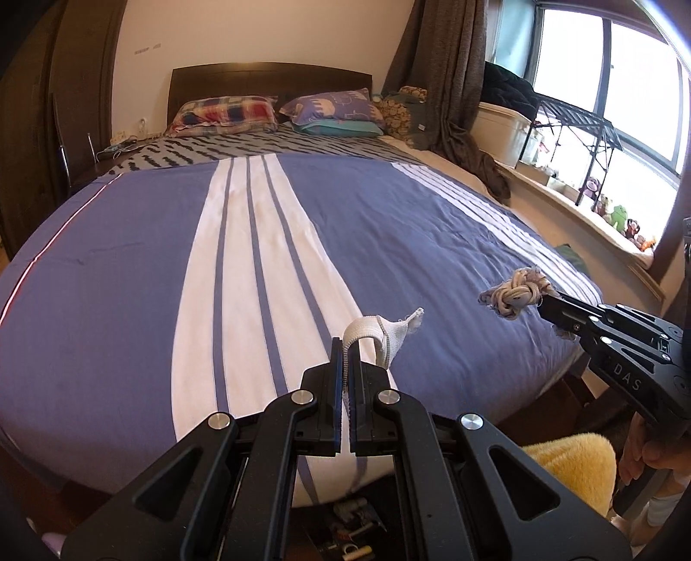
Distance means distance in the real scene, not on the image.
point (138,371) to point (486,127) straight line ... 66.7 in
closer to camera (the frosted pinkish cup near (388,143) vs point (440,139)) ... not found
camera depth of point (251,378) ... 8.2 in
white strip visible ... YES
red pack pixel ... red pack not visible
